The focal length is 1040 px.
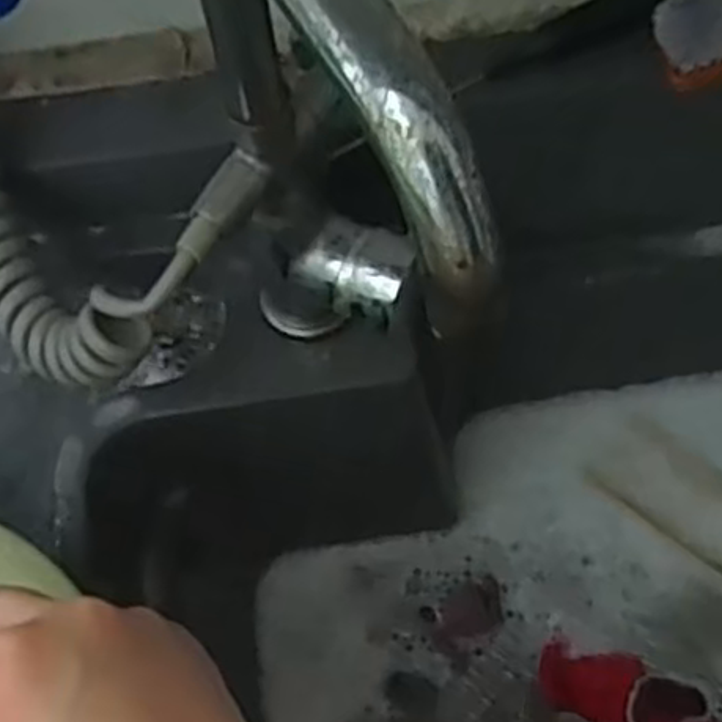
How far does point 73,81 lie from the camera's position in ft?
1.910

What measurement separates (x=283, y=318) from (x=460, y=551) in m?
0.245

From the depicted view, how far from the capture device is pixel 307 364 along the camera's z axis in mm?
563

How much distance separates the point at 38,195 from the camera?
1.890ft

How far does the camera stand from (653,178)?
0.597m

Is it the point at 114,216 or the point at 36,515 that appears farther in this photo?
the point at 114,216

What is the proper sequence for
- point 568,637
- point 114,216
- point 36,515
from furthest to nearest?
point 568,637 > point 114,216 > point 36,515

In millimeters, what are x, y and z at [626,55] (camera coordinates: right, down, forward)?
(134, -150, 544)

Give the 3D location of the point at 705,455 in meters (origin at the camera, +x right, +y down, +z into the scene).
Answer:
(0.246, 0.068, 0.731)

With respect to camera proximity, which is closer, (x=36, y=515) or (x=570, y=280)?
(x=36, y=515)

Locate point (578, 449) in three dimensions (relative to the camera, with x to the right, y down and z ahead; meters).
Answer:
(0.156, 0.064, 0.741)

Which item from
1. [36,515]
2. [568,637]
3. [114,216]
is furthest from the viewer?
[568,637]

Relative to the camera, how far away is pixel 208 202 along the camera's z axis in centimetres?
44.6

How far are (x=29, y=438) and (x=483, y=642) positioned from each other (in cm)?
32.8

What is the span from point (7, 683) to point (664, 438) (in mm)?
551

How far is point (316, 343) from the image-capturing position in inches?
22.32

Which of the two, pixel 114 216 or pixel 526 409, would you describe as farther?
pixel 526 409

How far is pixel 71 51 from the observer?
57.5cm

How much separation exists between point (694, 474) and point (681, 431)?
0.105 ft

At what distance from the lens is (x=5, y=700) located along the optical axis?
11.20 inches

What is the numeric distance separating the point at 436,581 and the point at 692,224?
291mm

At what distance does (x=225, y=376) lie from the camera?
56.0cm

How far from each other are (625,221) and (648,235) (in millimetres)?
34
